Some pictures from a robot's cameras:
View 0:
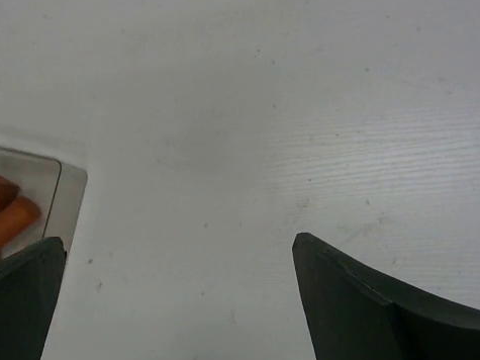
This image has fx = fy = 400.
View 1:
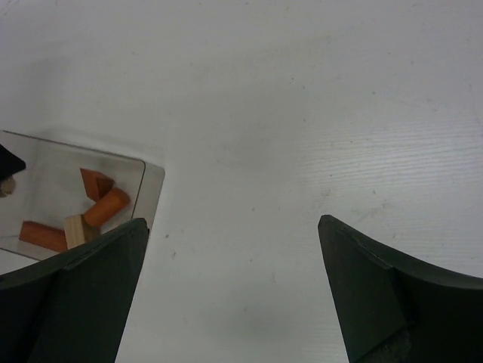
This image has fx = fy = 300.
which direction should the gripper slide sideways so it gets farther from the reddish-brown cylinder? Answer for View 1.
Right

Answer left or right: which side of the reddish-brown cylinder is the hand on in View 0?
Right

